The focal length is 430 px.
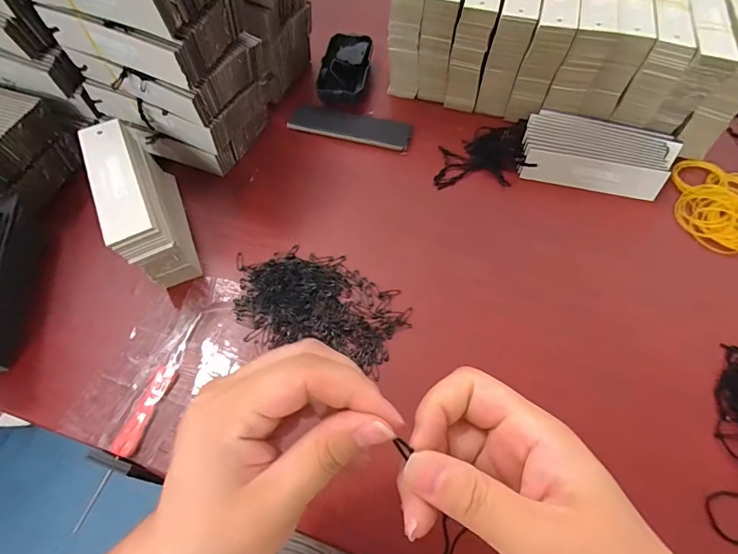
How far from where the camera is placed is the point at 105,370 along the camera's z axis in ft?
1.070

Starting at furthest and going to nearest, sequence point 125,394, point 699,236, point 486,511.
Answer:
point 699,236 > point 125,394 > point 486,511

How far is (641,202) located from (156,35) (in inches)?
17.05

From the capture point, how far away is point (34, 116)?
37.1 centimetres

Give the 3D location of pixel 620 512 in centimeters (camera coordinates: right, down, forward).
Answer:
(8.9, 8.3, 15.4)

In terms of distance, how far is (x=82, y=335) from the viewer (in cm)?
34.1

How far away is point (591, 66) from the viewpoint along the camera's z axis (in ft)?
1.314

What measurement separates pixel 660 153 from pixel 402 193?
24.6cm

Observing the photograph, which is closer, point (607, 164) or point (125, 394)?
point (125, 394)

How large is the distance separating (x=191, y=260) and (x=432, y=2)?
0.326 m

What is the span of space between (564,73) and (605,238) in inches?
6.41

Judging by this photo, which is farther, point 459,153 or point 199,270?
point 459,153

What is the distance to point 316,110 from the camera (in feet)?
1.531

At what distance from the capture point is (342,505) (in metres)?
0.302

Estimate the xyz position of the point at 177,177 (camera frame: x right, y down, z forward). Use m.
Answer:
(-0.188, -0.098, 0.426)

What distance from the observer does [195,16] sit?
0.305 meters

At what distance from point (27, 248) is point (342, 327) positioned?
0.864 feet

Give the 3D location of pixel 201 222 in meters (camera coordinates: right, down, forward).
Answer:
(-0.155, -0.051, 0.403)

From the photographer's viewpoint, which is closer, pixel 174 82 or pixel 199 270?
pixel 174 82

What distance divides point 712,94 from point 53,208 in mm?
606

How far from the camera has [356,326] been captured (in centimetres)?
34.6

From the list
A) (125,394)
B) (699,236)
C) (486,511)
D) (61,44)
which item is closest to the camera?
(486,511)

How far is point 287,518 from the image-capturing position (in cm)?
16.4
